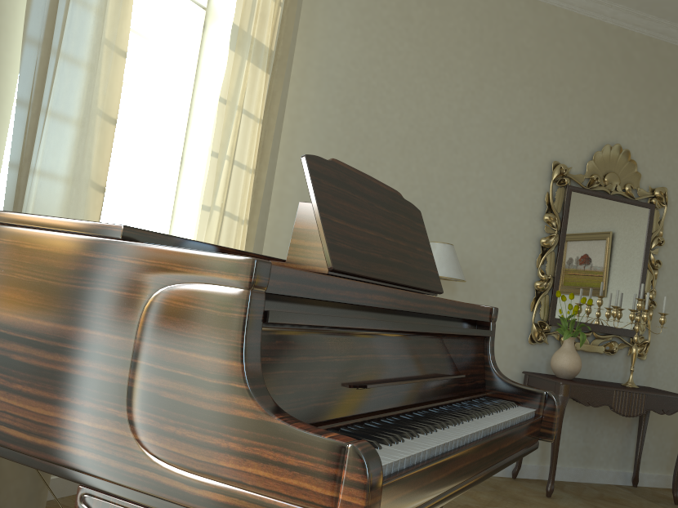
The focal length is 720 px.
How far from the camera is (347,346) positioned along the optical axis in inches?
59.0

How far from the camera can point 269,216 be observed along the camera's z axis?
15.4ft

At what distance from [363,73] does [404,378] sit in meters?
3.48

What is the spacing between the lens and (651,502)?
5.04 metres

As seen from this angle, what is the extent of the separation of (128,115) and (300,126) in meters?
1.20

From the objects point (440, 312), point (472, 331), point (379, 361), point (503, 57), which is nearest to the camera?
point (379, 361)

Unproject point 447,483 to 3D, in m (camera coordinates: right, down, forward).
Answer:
(0.22, 0.47, 1.48)

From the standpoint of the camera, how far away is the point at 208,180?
3840 millimetres

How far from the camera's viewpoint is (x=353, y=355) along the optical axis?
1.52 meters

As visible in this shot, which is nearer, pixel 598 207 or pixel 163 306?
pixel 163 306

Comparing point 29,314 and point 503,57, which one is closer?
point 29,314

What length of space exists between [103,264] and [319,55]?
12.4ft

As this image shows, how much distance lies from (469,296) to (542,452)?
1310 mm

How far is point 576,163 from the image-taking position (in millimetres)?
5409

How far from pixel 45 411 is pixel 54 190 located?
1891mm

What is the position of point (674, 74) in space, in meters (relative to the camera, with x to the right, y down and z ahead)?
(2.68, -1.43, 5.70)

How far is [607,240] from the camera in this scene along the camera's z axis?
17.8ft

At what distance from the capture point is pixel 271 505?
108cm

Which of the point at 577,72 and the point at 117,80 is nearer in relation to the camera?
the point at 117,80

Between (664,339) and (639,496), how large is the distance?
124 centimetres

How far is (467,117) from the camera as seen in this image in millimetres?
5133

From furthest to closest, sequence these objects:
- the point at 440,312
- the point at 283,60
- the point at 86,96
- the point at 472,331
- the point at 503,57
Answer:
the point at 503,57, the point at 283,60, the point at 86,96, the point at 472,331, the point at 440,312

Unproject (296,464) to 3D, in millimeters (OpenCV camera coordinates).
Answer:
(-63, 308, 1064)
